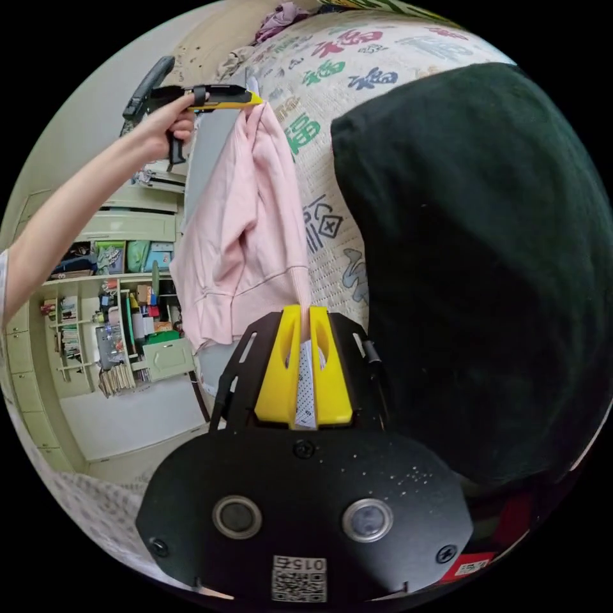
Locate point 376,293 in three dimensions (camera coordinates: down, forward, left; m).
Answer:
(-0.017, 0.163, -0.064)

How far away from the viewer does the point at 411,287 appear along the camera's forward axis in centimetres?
13.2

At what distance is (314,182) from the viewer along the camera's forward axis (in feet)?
0.709

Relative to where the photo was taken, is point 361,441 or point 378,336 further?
point 378,336

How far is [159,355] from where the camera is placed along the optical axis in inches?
63.72

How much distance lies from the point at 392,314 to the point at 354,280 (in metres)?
0.065

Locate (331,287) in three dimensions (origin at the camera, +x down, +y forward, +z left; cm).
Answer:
(-3.0, 22.1, -2.9)

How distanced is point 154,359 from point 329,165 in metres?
2.371

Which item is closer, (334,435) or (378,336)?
(334,435)

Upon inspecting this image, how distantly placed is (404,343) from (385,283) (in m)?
0.057

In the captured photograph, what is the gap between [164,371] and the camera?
163.5 centimetres

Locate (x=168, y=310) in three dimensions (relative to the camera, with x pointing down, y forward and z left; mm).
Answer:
(-21, 2035, 1930)

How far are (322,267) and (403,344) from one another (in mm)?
134

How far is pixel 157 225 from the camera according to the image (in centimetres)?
166.7

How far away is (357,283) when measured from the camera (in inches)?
7.84

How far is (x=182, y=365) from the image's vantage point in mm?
1792

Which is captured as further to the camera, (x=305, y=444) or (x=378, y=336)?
(x=378, y=336)

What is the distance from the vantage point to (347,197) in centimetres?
14.6

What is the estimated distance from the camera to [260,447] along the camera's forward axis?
45 millimetres

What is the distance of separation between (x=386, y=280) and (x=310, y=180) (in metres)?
0.190

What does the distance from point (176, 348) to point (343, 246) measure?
7.547 ft
